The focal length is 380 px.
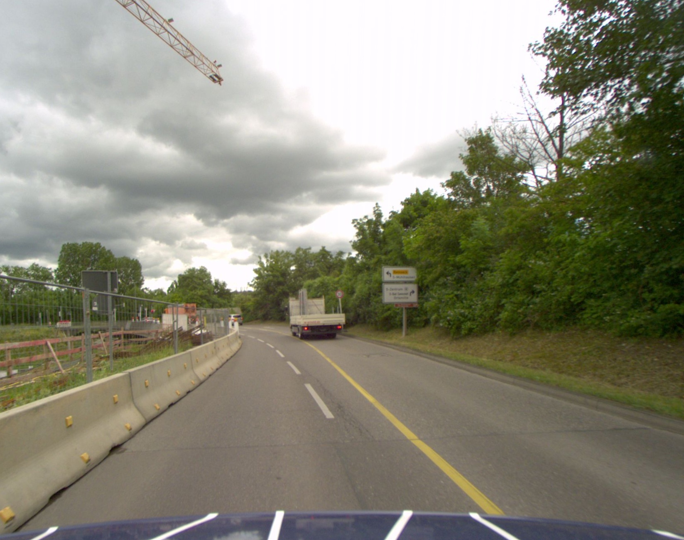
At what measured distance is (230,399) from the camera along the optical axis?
7.41 metres

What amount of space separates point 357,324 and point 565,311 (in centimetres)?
2002

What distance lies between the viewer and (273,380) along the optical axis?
958cm

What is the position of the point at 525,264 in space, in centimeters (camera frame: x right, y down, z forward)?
(557, -9, 1307)

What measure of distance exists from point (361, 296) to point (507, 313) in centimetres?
1301

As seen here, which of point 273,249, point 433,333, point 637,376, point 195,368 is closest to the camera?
point 637,376

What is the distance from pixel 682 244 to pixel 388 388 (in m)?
5.67

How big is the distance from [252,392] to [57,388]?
14.5 feet

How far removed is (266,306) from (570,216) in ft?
152

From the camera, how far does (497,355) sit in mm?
11868

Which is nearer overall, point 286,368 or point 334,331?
point 286,368

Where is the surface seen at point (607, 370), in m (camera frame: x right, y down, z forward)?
(5.22, 2.07, 8.40)

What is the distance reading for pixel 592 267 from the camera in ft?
30.4

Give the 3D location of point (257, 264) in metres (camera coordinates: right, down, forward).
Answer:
(-12.90, -0.90, 55.54)

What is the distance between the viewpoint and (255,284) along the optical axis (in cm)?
5652

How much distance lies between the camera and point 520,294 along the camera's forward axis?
13.1 metres

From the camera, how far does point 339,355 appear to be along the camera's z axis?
1481cm

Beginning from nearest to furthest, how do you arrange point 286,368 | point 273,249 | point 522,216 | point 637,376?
point 637,376, point 286,368, point 522,216, point 273,249

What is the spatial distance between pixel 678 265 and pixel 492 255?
8623 mm

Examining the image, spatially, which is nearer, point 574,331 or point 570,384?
point 570,384

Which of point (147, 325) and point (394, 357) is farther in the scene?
point (147, 325)

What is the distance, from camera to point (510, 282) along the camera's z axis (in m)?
13.0

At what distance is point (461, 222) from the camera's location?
17.2 meters
